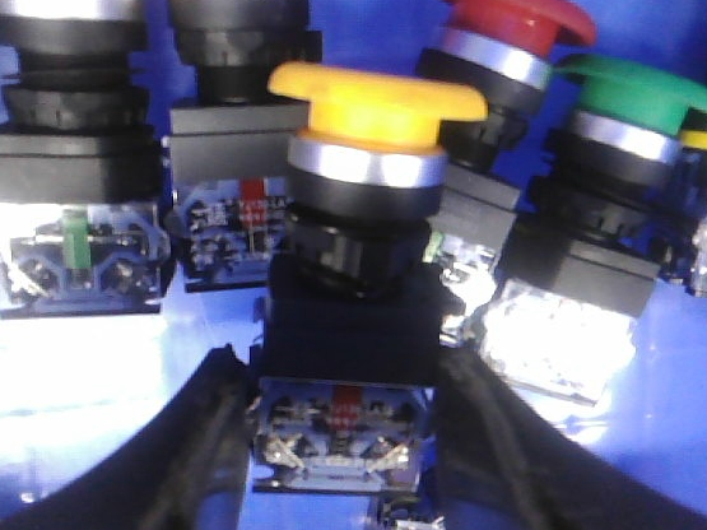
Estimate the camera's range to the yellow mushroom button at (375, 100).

3.7 in from the camera.

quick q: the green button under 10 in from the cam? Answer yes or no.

yes

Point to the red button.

(508, 8)

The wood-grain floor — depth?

The camera can't see the wood-grain floor from here.

